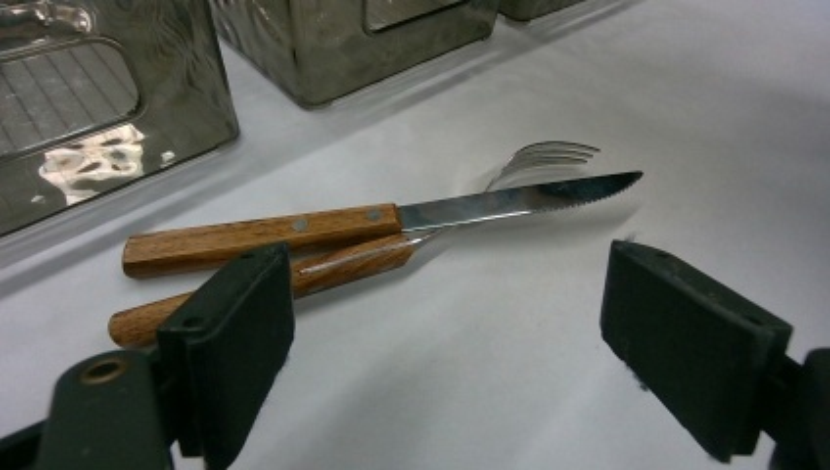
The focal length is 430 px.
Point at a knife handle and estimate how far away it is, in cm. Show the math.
Pixel: (183, 249)
Edge pixels: (121, 258), (399, 221)
Size in pixels = sqrt((399 - 121)^2 + (258 - 221)^2) = 280 px
True size: about 9.7 cm
Distance = focal length * true size / size in pixels = 430 * 9.7 / 280 = 14.9 cm
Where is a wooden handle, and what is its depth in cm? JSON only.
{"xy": [327, 271], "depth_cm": 14.7}
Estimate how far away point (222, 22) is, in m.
0.238
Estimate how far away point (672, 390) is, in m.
0.076
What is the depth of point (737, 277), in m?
0.180
